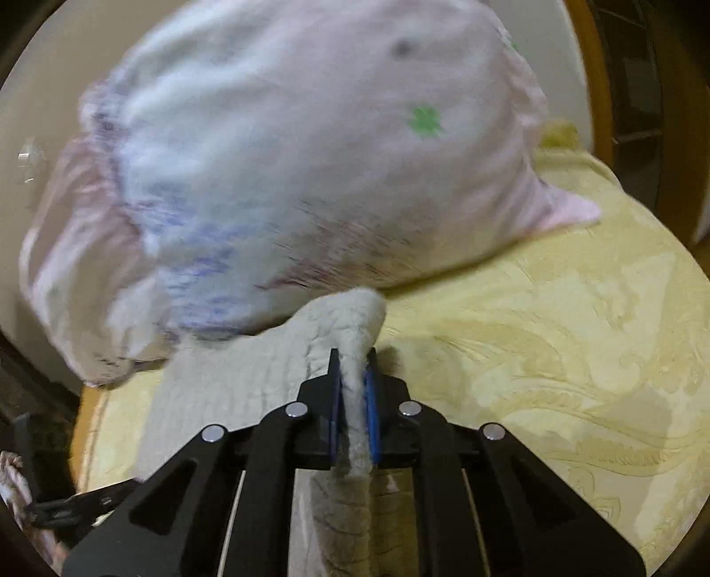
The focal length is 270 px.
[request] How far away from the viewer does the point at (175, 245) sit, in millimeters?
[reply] 200 mm
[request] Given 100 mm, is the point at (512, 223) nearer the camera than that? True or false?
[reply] false
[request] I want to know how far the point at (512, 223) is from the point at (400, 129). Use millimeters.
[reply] 124 mm
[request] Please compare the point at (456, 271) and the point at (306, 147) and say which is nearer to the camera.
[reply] the point at (306, 147)
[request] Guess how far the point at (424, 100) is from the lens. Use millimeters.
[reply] 138 mm
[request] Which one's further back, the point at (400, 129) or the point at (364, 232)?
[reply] the point at (364, 232)
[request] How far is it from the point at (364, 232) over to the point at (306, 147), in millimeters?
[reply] 69 mm
